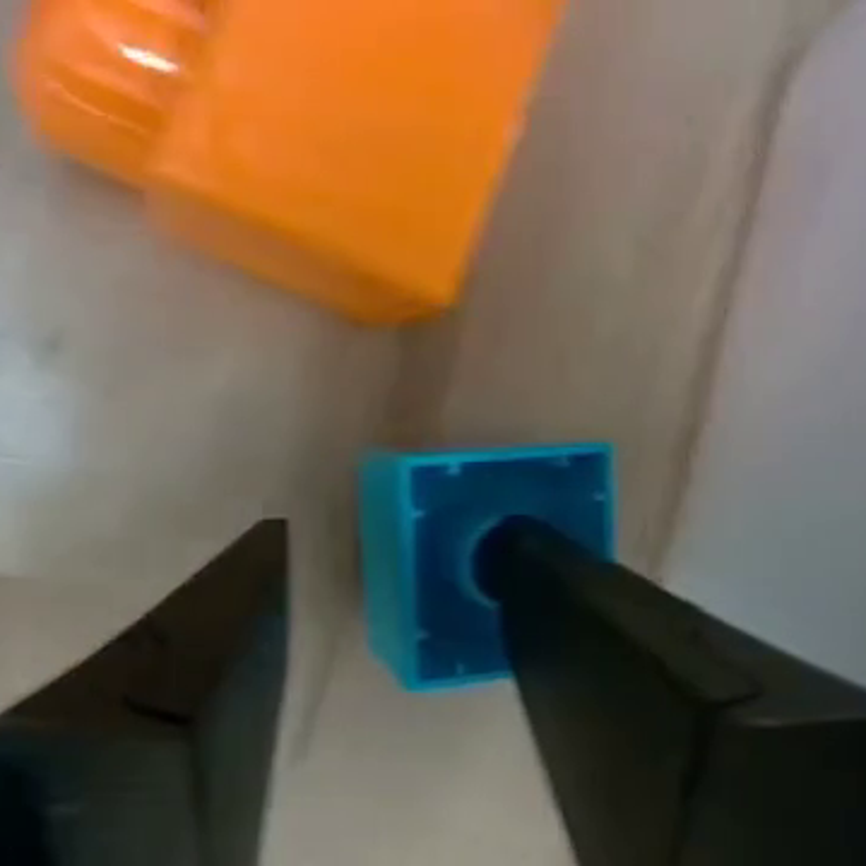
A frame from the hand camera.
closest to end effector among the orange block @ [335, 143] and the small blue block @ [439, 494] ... small blue block
